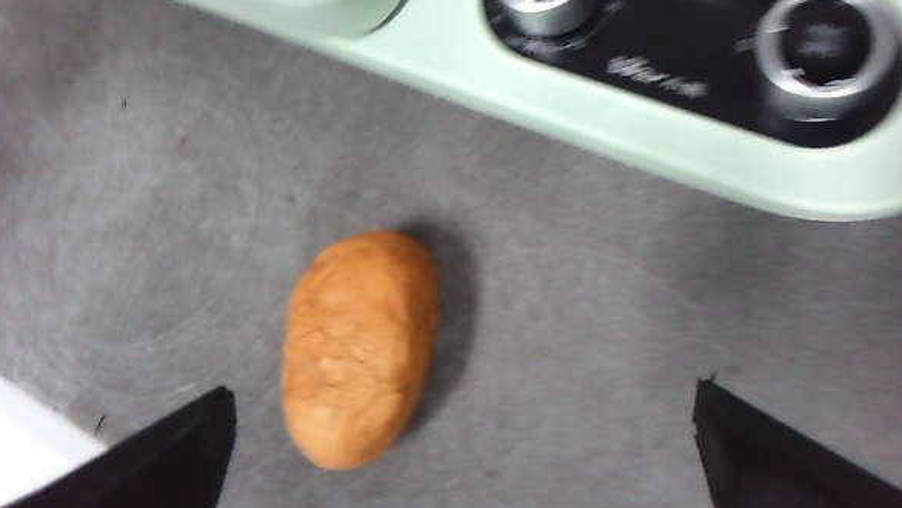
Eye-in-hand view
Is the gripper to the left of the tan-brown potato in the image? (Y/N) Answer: N
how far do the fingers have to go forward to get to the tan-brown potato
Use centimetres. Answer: 11.6cm
